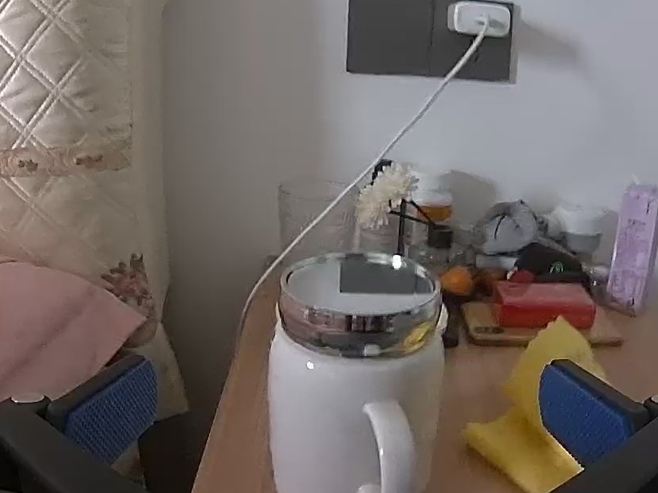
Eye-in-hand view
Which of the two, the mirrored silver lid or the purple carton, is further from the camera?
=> The purple carton
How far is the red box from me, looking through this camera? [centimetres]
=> 48.3 cm
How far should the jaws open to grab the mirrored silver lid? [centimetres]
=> 7.2 cm
